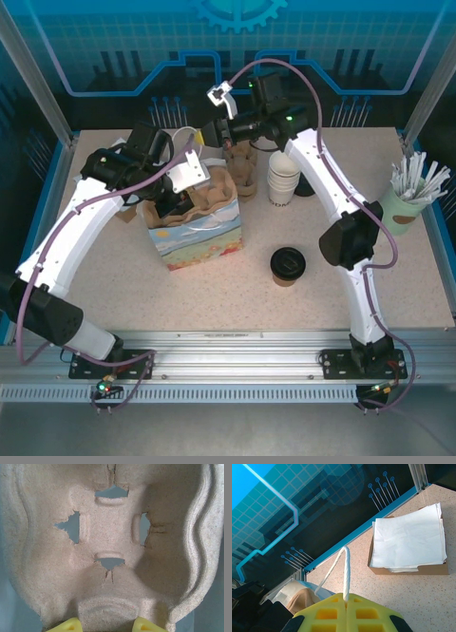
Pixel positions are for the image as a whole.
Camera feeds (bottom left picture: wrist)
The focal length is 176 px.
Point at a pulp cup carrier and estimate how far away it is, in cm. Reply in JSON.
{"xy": [109, 529], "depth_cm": 10.5}
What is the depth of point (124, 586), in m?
0.098
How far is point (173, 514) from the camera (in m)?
0.089
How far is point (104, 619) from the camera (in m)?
0.086
